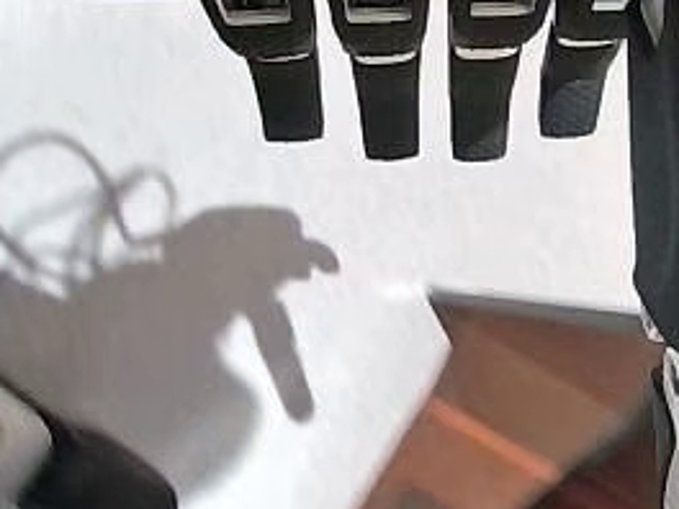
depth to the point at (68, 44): 0.592 meters
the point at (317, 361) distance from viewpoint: 0.606 meters
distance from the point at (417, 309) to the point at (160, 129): 0.227 meters
